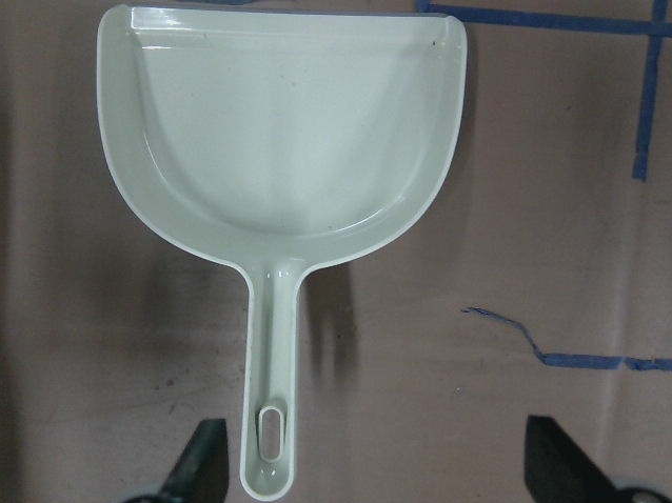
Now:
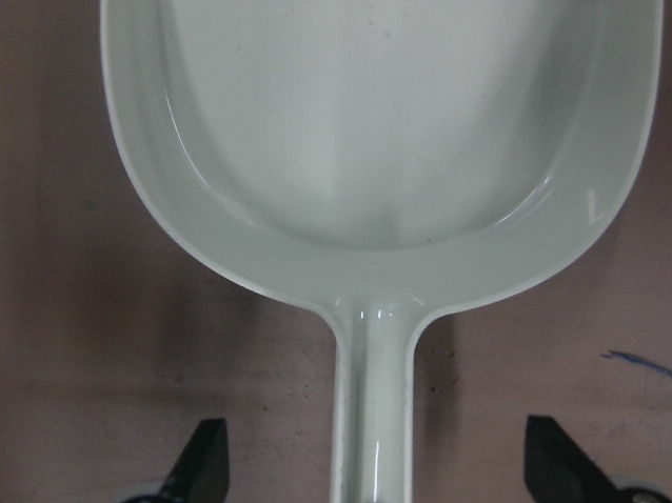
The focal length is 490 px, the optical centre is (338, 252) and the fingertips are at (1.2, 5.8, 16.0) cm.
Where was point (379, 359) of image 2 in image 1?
[280, 302]
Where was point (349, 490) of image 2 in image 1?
[260, 391]
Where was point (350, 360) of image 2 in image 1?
[260, 302]
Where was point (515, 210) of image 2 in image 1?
[389, 204]
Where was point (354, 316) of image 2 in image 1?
[264, 274]
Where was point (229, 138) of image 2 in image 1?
[187, 157]
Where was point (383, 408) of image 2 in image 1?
[280, 333]
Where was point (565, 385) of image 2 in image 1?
[435, 333]
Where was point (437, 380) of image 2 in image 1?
[342, 329]
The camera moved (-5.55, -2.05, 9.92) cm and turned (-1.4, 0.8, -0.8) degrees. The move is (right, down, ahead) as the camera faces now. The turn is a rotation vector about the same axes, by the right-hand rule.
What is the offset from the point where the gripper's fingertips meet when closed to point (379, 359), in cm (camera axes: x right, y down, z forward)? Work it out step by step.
Match in image 1: (280, 302)
Lens distortion: small
Without the rotation = (280, 302) rotated by (1.4, -0.8, 0.8) degrees = (273, 289)
Disparity in x = 273 - 379 = -106 px
Pixels from centre = 273 - 338 = -65 px
Depth = (focal length · move right - pixels from centre · move ahead) / disparity = (490 · (-5.55) - (-65) · 9.92) / (-106) = (-2719.5 - (-644.8)) / (-106) = -2074.7 / (-106) = 19.6 cm
Right of the camera = (x - centre x) · depth / focal length = (379 - 338) · 19.6 / 490 = 1.6 cm
Down from the camera = (y - centre y) · depth / focal length = (359 - 252) · 19.6 / 490 = 4.3 cm
From the fingertips = (right, down, depth) - fingertips = (1.6, 4.3, 19.6) - (1.2, 5.8, 16.0) = (0.4, -1.5, 3.6) cm
Between the fingers? no
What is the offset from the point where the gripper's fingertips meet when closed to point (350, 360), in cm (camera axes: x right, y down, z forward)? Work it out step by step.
Match in image 1: (260, 302)
Lens distortion: small
Without the rotation = (260, 302) rotated by (1.4, -0.8, 0.8) degrees = (253, 289)
Disparity in x = 253 - 350 = -97 px
Pixels from centre = 253 - 338 = -85 px
Depth = (focal length · move right - pixels from centre · move ahead) / disparity = (490 · (-5.55) - (-85) · 9.92) / (-97) = (-2719.5 - (-843.2)) / (-97) = -1876.3 / (-97) = 19.3 cm
Right of the camera = (x - centre x) · depth / focal length = (350 - 338) · 19.3 / 490 = 0.5 cm
Down from the camera = (y - centre y) · depth / focal length = (360 - 252) · 19.3 / 490 = 4.3 cm
From the fingertips = (right, down, depth) - fingertips = (0.5, 4.3, 19.3) - (1.2, 5.8, 16.0) = (-0.7, -1.5, 3.3) cm
Between the fingers? no
